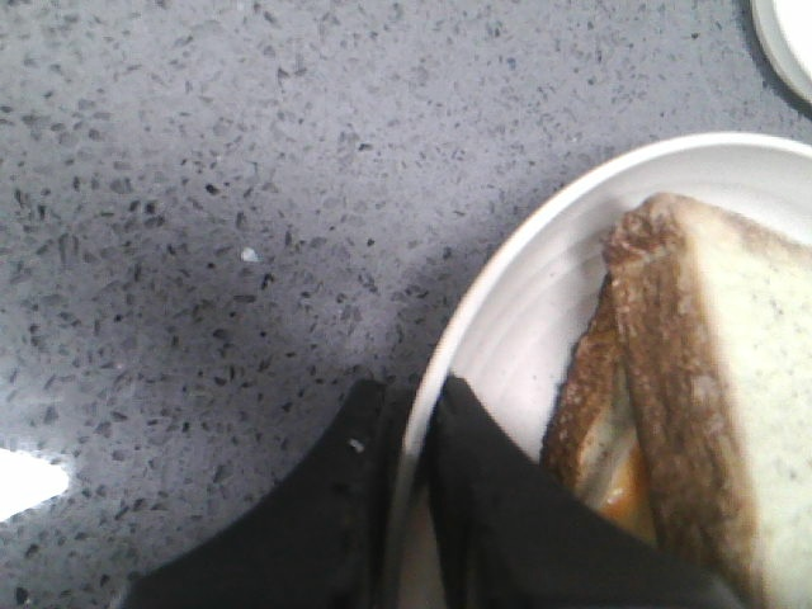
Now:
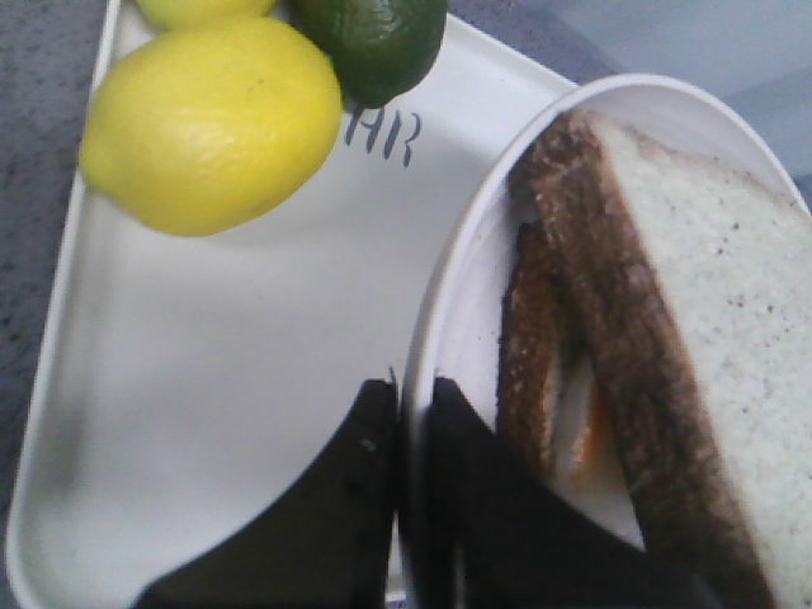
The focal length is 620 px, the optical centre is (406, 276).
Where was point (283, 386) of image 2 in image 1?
out of view
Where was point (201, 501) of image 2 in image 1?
out of view
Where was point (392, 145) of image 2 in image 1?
out of view
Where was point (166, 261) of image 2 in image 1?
out of view
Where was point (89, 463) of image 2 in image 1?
out of view
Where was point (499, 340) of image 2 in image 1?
moved
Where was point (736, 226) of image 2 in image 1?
out of view
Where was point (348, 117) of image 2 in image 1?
out of view
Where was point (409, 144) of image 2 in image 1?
out of view
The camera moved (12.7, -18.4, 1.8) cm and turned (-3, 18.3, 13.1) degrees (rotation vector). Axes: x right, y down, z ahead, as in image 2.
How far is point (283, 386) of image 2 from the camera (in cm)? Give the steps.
In image 1: out of view, so can't triangulate
Estimated depth ≈ 24.4 cm
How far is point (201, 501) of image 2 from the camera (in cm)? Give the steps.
In image 1: out of view, so can't triangulate
Estimated depth ≈ 21.5 cm
